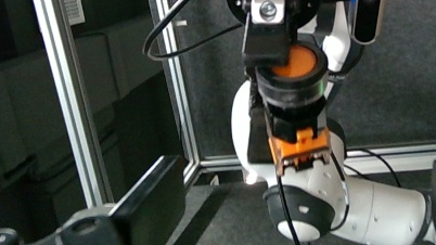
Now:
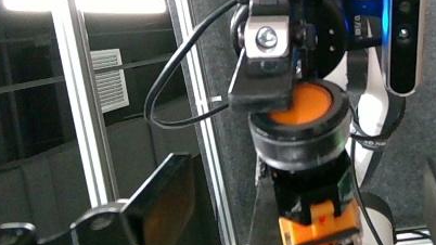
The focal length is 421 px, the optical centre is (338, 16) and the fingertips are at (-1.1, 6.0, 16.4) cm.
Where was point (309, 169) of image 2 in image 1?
[297, 107]
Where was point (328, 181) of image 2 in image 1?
[310, 115]
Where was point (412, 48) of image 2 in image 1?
[376, 6]
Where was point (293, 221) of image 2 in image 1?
[283, 141]
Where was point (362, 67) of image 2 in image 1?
[330, 14]
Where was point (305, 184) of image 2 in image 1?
[293, 117]
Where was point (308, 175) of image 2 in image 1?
[296, 110]
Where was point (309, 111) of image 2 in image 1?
[300, 67]
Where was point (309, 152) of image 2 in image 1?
[300, 96]
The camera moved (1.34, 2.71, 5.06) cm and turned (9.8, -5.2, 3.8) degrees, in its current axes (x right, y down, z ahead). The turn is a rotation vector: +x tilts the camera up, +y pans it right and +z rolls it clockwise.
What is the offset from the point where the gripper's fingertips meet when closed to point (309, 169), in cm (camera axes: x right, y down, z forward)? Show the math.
Same point in image 1: (297, 107)
Lens distortion: small
With the camera's turn undone = (297, 107) rotated by (-9.8, 5.2, -3.8) degrees = (343, 187)
Parallax in x = 343 - 309 = 34 px
Pixels from centre = 343 - 338 = 5 px
Depth = (focal length * move right - pixels from centre * move ahead) / parallax = (421 * 1.34 - 5 * 5.06) / 34 = (564.14 - 25.3) / 34 = 538.84 / 34 = 15.8 cm
Right of the camera = (x - centre x) * depth / focal length = (309 - 338) * 15.8 / 421 = -1.1 cm
Down from the camera = (y - centre y) * depth / focal length = (169 - 16) * 15.8 / 421 = 5.7 cm
From the fingertips = (right, down, depth) - fingertips = (-1.1, 5.7, 15.8) - (-1.1, 6.0, 16.4) = (0.0, -0.3, -0.6) cm
Between the fingers? yes
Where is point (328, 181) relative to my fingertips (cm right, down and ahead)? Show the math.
Same point in image 1: (310, 115)
Lens distortion: small
With the camera's turn undone = (310, 115) rotated by (-9.8, 5.2, -3.8) degrees = (357, 195)
Parallax in x = 357 - 328 = 29 px
Pixels from centre = 357 - 338 = 19 px
Depth = (focal length * move right - pixels from centre * move ahead) / parallax = (421 * 1.34 - 19 * 5.06) / 29 = (564.14 - 96.14) / 29 = 468 / 29 = 16.1 cm
Right of the camera = (x - centre x) * depth / focal length = (328 - 338) * 16.1 / 421 = -0.4 cm
Down from the camera = (y - centre y) * depth / focal length = (181 - 16) * 16.1 / 421 = 6.3 cm
From the fingertips = (right, down, depth) - fingertips = (-0.4, 6.3, 16.1) - (-1.1, 6.0, 16.4) = (0.7, 0.3, -0.3) cm
Between the fingers? yes
